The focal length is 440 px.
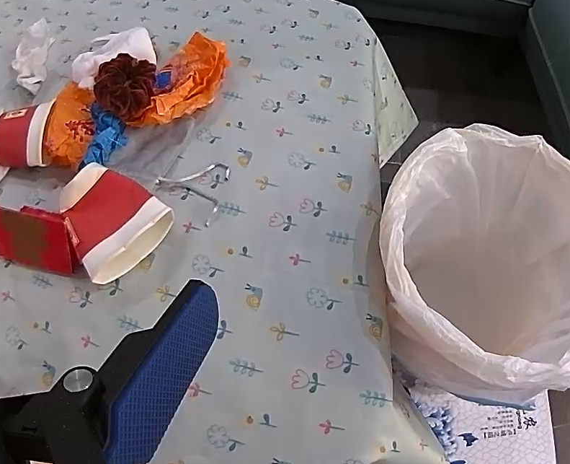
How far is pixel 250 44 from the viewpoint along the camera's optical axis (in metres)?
0.500

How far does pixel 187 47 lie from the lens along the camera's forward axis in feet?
1.571

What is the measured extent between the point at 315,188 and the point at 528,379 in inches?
9.48

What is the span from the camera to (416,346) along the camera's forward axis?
0.334m

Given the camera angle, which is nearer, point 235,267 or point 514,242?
point 235,267

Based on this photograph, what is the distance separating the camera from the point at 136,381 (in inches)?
3.39

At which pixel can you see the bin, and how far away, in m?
[501, 246], 0.506 m

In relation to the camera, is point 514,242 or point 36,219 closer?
point 36,219

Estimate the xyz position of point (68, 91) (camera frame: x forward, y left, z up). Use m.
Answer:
(0.424, 0.241, 0.135)

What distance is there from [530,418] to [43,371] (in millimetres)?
563

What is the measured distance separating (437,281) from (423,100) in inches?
26.50

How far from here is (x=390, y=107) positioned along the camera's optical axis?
0.622 m

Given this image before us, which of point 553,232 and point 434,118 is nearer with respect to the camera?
point 553,232

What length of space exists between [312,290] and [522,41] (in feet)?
2.895

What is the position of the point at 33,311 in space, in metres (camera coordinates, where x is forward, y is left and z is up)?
(0.340, 0.221, -0.075)

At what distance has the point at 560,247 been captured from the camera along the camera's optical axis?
42.8 cm

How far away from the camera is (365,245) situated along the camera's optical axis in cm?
37.2

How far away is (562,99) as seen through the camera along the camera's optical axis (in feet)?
2.179
